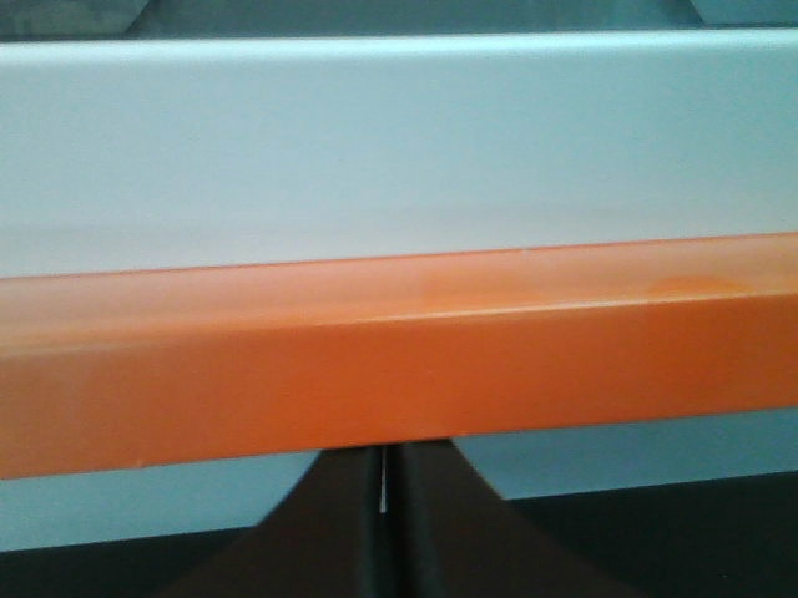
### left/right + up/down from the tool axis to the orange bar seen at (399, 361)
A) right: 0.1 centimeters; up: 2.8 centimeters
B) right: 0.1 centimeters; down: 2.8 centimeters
A

